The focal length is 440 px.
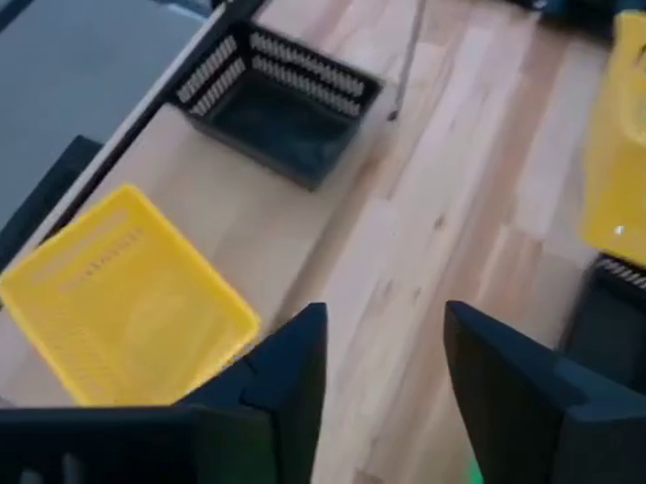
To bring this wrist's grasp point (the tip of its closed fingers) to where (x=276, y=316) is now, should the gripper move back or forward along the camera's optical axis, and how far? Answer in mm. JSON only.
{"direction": "forward", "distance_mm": 250}

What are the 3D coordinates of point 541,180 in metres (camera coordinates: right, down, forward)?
(0.229, -0.064, 0.445)

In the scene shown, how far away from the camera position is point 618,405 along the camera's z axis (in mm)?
56

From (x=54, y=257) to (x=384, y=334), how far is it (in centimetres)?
26.7

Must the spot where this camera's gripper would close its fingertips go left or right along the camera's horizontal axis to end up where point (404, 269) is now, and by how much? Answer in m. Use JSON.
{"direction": "right", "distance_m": 0.062}

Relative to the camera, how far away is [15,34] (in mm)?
1622

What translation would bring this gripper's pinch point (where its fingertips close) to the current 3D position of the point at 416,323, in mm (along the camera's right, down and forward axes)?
(70, 54, 283)

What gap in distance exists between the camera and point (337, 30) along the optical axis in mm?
523

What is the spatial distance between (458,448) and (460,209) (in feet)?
0.728

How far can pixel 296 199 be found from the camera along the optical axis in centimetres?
38.9

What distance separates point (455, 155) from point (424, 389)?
0.242 meters

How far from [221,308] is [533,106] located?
401 millimetres

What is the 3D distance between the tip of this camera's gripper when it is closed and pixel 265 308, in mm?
256

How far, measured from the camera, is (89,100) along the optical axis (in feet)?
4.953

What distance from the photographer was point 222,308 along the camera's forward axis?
350 mm

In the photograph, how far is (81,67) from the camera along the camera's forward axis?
1.561 metres

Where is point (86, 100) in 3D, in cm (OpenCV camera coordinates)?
(-79.8, -48.0, 151.0)

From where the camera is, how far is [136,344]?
34.7 centimetres

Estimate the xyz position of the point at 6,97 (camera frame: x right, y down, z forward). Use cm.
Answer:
(-107.1, -48.9, 151.9)

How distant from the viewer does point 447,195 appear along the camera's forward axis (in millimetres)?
439

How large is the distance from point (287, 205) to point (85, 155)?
0.562 metres

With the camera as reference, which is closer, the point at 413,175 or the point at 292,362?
the point at 292,362

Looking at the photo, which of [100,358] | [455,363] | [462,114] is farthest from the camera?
[462,114]

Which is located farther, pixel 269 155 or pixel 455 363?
pixel 269 155

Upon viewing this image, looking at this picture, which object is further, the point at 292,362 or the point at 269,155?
the point at 269,155

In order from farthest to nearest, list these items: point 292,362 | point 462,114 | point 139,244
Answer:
point 462,114 > point 139,244 > point 292,362

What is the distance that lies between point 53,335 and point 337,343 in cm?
21.5
